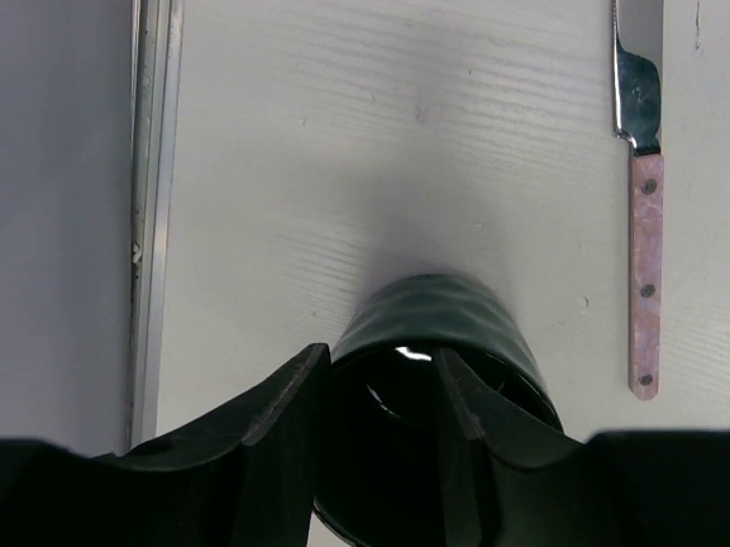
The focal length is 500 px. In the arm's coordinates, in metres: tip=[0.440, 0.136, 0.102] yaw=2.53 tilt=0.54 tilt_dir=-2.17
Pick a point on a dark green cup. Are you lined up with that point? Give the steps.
Dark green cup: pixel (377, 499)
Spot straight below the gripper: (383, 334)
Offset right in the picture ≈ -0.003 m
Offset up in the picture ≈ -0.064 m
Picture right, in the arm's axes = (cos(yaw), sin(yaw)) = (cos(2.53), sin(2.53)) = (-0.819, 0.574)
Picture up, in the arm's axes = (-sin(yaw), cos(yaw)) = (-0.574, -0.819)
Move = offset right × picture right + offset up × picture up = -0.003 × (-0.819, 0.574) + (-0.064) × (-0.574, -0.819) = (0.039, 0.051) m
New position = tip + move = (0.440, 0.136) + (0.039, 0.051) = (0.479, 0.187) m
Length of the move = √(0.039² + 0.051²) = 0.064 m
Lined up (within 0.02 m)? 0.064 ≥ 0.02, so no
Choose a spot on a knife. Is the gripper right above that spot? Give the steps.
Knife: pixel (637, 5)
Spot straight below the gripper: (383, 334)
Offset right in the picture ≈ 0.093 m
Offset up in the picture ≈ 0.108 m
Picture right, in the arm's axes = (cos(yaw), sin(yaw)) = (cos(2.53), sin(2.53)) = (-0.819, 0.574)
Picture up, in the arm's axes = (-sin(yaw), cos(yaw)) = (-0.574, -0.819)
Move = offset right × picture right + offset up × picture up = 0.093 × (-0.819, 0.574) + 0.108 × (-0.574, -0.819) = (-0.138, -0.035) m
New position = tip + move = (0.440, 0.136) + (-0.138, -0.035) = (0.302, 0.101) m
Length of the move = √((-0.138)² + (-0.035)²) = 0.142 m
Lined up (within 0.02 m)? 0.142 ≥ 0.02, so no
